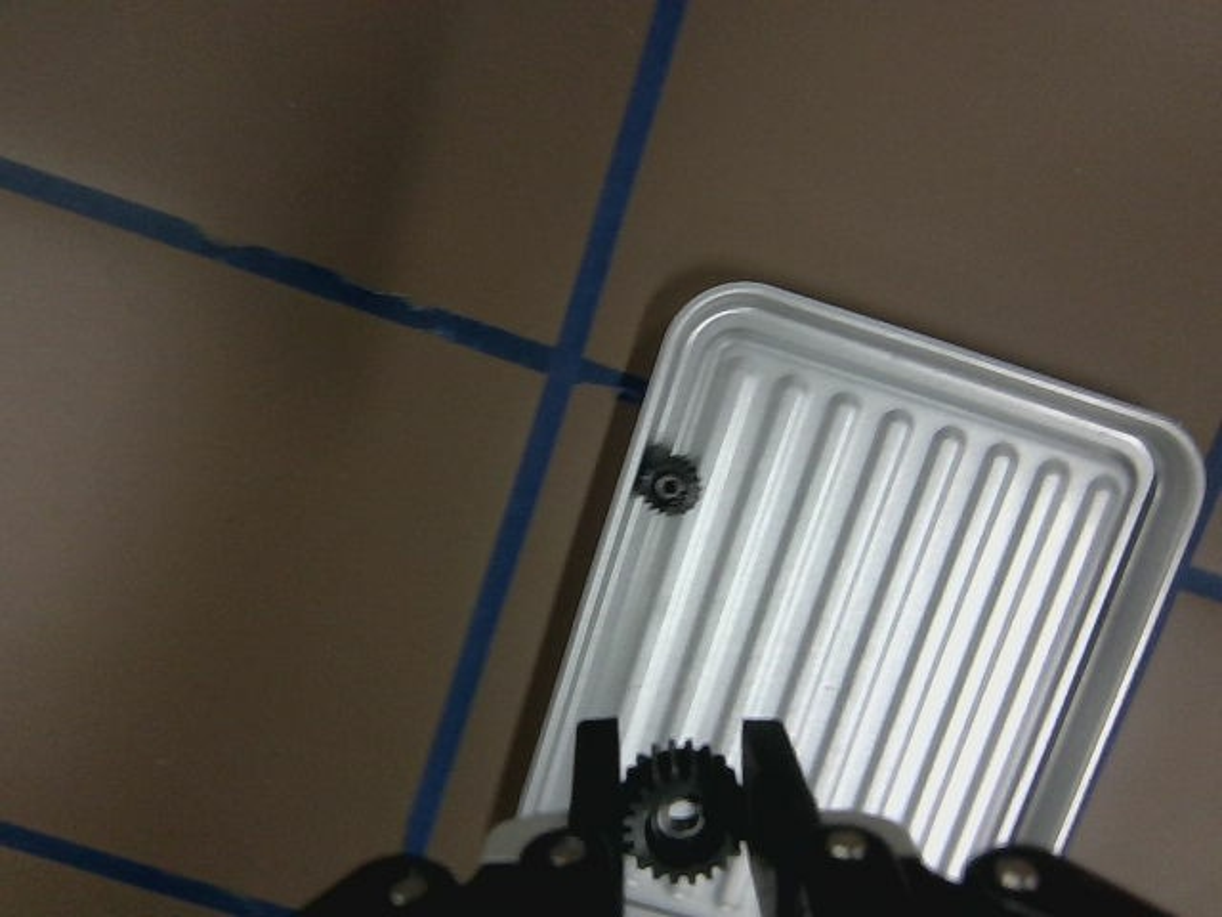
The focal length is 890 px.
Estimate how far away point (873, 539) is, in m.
0.32
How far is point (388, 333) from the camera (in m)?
0.31
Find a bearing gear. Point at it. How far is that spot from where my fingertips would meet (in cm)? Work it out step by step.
Where the fingertips would meet: at (680, 778), depth ≈ 16.0 cm
Bearing gear: at (680, 788), depth ≈ 14.3 cm
Ahead = object depth − fingertip depth = 14.3 − 16.0 = -1.7 cm
Right of the fingertips ≈ -0.1 cm
Down from the fingertips ≈ -0.5 cm
Distance = √(ahead² + right² + down²) = √((-1.7)² + (-0.1)² + (-0.5)²) = 1.8 cm
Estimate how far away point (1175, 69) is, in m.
0.30
